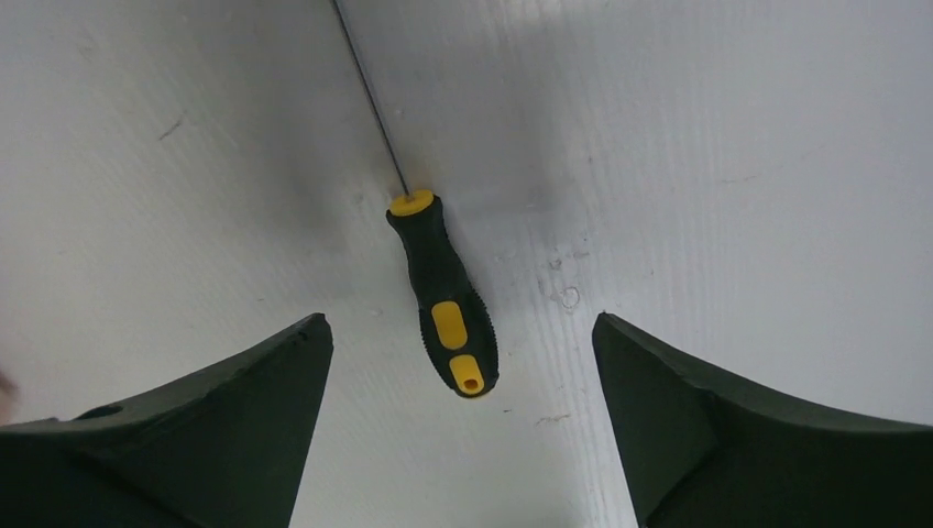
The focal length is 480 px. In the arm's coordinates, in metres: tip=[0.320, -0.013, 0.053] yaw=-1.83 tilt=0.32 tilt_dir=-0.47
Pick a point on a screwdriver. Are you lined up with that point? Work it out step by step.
Screwdriver: pixel (458, 336)
Spot straight below the gripper: (460, 298)
Gap right in the picture ≈ -0.001 m
Gap up in the picture ≈ -0.013 m
Picture right, in the arm's axes = (cos(yaw), sin(yaw)) = (cos(-1.83), sin(-1.83)) = (-0.256, -0.967)
Picture up, in the arm's axes = (-sin(yaw), cos(yaw)) = (0.967, -0.256)
Move = gap right × picture right + gap up × picture up = -0.001 × (-0.256, -0.967) + (-0.013) × (0.967, -0.256) = (-0.012, 0.004) m
New position = tip + move = (0.320, -0.013) + (-0.012, 0.004) = (0.308, -0.009) m
Distance to move = √((-0.012)² + 0.004²) = 0.013 m
Lined up (within 0.02 m)? 0.013 < 0.02, so yes
